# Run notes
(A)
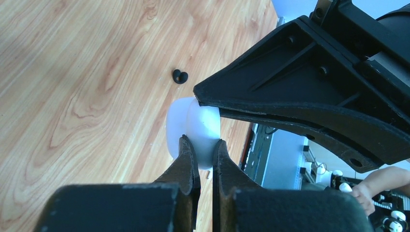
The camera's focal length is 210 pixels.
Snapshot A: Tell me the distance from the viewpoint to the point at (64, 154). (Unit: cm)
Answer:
about 22.2 cm
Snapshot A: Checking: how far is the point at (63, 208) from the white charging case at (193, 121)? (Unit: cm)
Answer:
about 10.6 cm
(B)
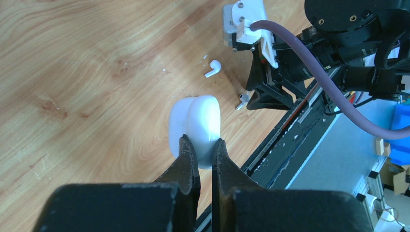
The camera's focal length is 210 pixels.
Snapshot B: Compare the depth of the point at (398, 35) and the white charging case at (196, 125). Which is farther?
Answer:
the point at (398, 35)
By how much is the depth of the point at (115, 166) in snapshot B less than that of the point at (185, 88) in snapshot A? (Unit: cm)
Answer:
8.3 cm
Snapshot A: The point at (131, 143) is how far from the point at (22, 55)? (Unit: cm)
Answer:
about 14.8 cm
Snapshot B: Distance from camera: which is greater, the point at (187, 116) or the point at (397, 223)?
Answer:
the point at (397, 223)
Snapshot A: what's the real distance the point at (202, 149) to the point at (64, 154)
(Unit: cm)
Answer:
about 18.3 cm
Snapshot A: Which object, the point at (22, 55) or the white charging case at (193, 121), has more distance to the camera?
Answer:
the point at (22, 55)
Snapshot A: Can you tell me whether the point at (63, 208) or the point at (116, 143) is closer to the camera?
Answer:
the point at (63, 208)
